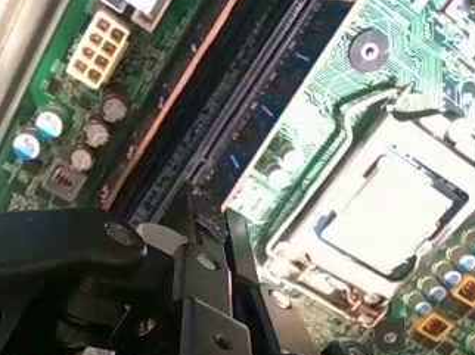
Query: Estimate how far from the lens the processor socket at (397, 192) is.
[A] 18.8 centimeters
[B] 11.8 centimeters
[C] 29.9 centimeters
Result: A
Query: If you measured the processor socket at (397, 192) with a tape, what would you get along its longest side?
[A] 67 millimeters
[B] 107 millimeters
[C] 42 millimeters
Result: A
